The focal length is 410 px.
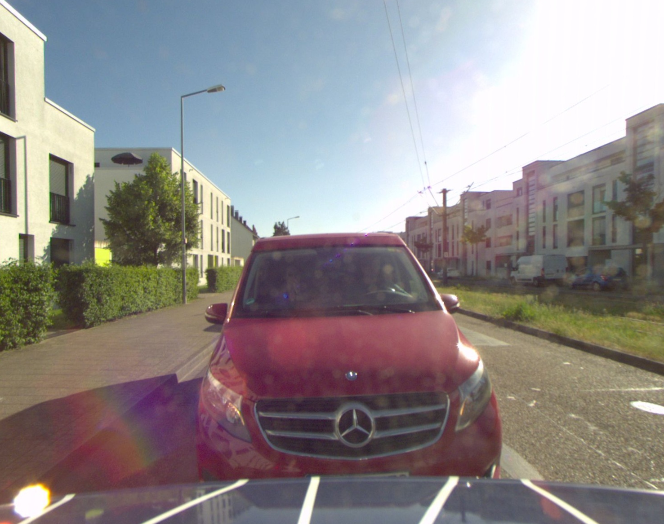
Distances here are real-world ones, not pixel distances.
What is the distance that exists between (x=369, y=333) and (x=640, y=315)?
13.7 m

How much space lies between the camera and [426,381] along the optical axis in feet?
7.61

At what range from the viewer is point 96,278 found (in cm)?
973

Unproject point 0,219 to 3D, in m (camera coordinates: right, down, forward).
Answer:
(-9.45, -1.18, 11.26)

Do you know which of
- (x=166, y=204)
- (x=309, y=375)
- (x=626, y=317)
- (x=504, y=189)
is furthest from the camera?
(x=504, y=189)

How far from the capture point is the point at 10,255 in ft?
38.2

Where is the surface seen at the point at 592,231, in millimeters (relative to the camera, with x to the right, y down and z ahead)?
(23226, -2698, 37811)

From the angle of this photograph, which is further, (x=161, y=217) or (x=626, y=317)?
(x=161, y=217)

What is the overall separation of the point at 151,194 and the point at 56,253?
4031 mm

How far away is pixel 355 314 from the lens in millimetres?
3973

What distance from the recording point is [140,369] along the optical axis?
6364 mm

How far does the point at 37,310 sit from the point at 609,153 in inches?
1731

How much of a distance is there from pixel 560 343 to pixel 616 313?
24.4 ft

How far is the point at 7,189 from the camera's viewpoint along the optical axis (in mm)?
11776

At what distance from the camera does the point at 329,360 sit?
246 cm

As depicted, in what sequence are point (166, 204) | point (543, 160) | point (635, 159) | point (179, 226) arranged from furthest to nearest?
point (543, 160)
point (635, 159)
point (179, 226)
point (166, 204)

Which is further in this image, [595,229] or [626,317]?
[595,229]

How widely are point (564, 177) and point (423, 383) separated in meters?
50.9

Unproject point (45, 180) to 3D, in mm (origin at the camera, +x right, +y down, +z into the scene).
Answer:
(-9553, -2700, 13267)

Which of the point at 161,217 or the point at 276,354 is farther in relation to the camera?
the point at 161,217

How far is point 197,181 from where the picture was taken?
103 feet

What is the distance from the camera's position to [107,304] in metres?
10.2

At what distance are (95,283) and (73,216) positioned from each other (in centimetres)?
686
